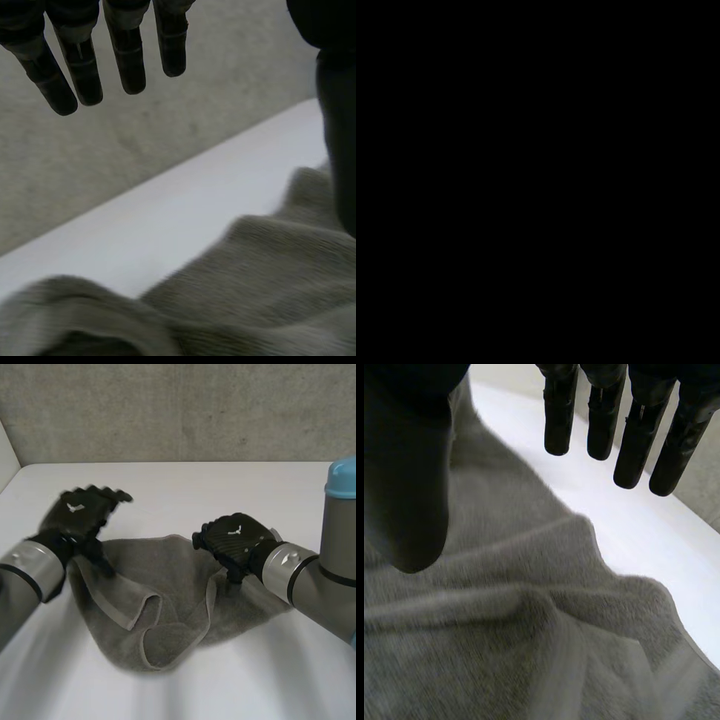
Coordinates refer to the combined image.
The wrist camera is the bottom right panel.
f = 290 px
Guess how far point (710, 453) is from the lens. That's 606 mm.
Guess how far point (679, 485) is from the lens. That's 663 mm.
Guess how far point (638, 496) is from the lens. That's 597 mm.
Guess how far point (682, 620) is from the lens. That's 375 mm.
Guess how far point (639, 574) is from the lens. That's 413 mm.
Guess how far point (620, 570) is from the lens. That's 405 mm.
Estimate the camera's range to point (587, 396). Approximately 845 mm.
